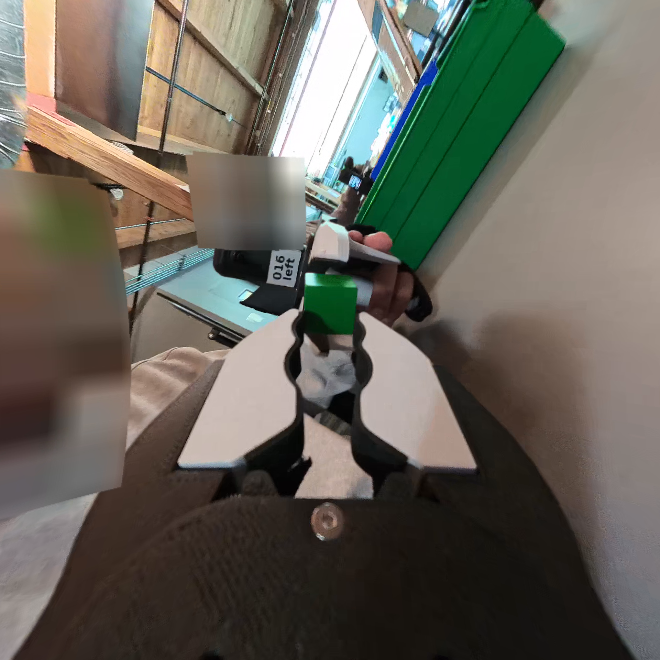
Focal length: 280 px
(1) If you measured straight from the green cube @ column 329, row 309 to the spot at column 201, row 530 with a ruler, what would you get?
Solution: 10.1 cm
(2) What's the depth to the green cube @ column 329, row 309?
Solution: 13.6 cm
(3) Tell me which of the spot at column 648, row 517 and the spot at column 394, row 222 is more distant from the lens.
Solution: the spot at column 394, row 222
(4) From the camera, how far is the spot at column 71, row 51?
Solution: 170.5 cm
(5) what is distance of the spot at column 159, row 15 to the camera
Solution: 280.6 cm
